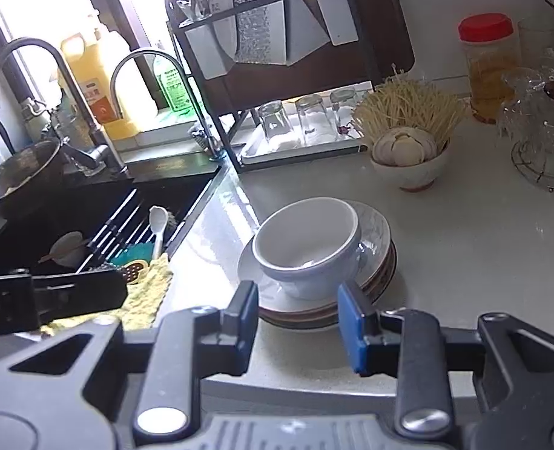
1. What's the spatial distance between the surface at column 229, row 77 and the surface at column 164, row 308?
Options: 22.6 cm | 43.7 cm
43.7 cm
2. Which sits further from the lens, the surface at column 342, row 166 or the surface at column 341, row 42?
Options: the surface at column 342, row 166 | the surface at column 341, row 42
the surface at column 342, row 166
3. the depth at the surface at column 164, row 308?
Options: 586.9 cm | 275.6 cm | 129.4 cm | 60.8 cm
60.8 cm
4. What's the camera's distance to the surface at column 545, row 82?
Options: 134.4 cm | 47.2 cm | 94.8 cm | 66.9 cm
47.2 cm
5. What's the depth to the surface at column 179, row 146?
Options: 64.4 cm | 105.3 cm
105.3 cm
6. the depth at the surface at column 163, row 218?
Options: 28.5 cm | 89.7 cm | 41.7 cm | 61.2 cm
89.7 cm
